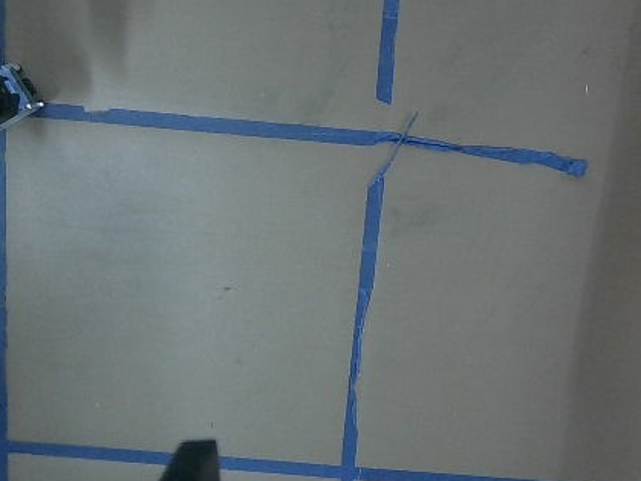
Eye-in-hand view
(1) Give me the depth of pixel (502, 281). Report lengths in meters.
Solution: Depth: 0.47 meters.
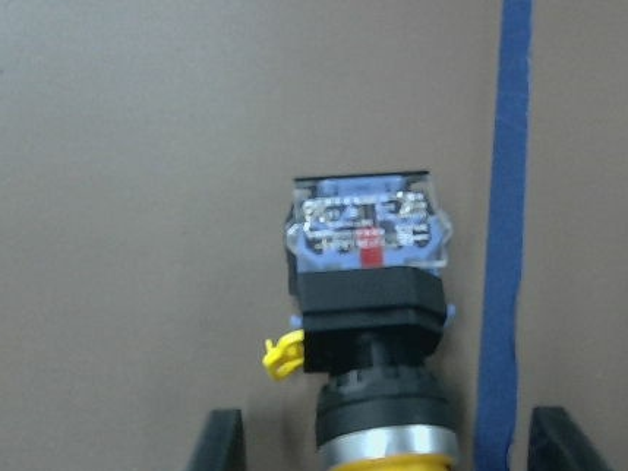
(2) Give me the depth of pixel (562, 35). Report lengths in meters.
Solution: Depth: 0.22 meters.
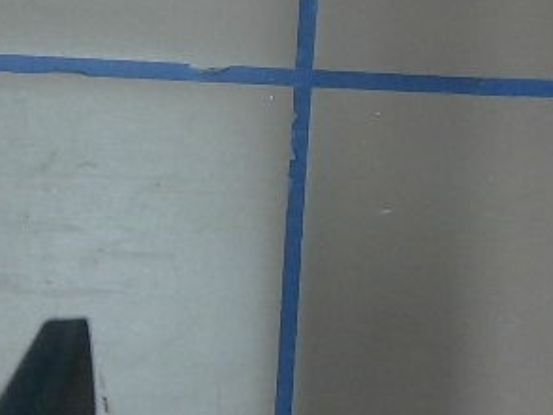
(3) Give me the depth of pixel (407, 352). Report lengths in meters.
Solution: Depth: 0.51 meters.
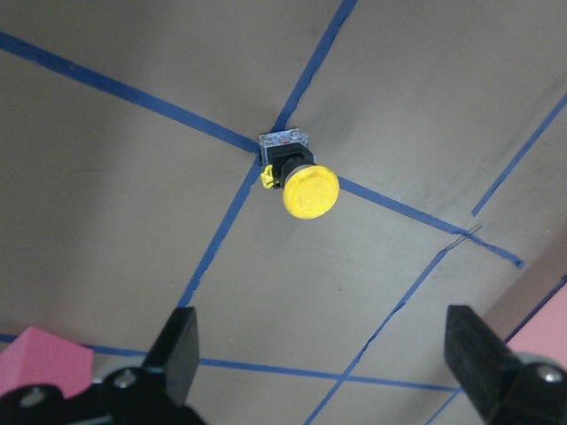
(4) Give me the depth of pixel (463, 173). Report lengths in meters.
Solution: Depth: 0.40 meters.
